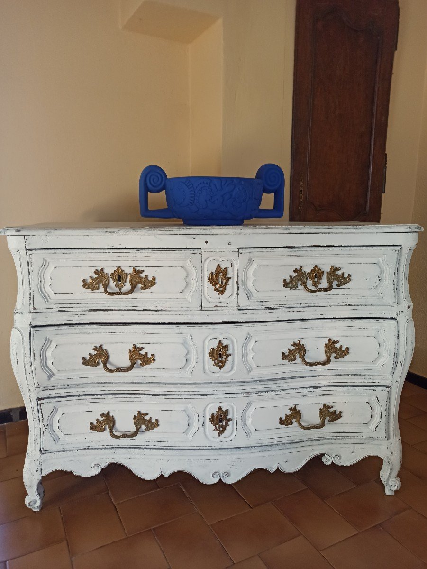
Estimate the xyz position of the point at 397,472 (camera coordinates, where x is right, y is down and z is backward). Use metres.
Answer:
(0.64, 0.66, -1.43)

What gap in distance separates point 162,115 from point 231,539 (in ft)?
5.51

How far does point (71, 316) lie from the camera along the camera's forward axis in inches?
48.2

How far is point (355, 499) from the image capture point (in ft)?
4.69

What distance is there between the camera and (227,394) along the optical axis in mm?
1294

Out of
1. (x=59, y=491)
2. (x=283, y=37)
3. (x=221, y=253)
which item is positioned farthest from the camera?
(x=283, y=37)

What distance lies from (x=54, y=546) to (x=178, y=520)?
1.23ft

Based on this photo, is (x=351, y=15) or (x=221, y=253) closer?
(x=221, y=253)

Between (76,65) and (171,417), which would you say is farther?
(76,65)

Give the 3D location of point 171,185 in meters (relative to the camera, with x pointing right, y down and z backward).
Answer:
(-0.13, -0.32, -1.33)

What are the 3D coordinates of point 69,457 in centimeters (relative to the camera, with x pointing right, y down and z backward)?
(-46, 55, -131)

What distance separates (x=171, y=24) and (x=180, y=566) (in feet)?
6.32

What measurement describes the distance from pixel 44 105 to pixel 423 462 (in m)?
2.11

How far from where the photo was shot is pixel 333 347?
4.35 ft

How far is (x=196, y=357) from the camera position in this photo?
4.14ft

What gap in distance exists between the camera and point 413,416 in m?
2.01

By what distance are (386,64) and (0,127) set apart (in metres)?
1.75

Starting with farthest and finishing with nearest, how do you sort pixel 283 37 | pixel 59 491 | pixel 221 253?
1. pixel 283 37
2. pixel 59 491
3. pixel 221 253

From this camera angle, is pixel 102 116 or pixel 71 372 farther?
pixel 102 116

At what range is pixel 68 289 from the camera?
121 cm

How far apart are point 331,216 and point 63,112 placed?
4.21ft

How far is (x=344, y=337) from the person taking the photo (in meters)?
1.34

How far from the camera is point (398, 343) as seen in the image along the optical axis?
4.37 feet
